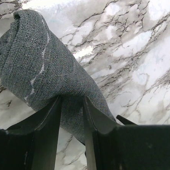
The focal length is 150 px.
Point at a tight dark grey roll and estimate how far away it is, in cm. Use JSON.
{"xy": [42, 70], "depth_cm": 12.5}
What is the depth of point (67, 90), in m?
0.141
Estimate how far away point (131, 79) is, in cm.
23.4
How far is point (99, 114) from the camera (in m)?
0.096
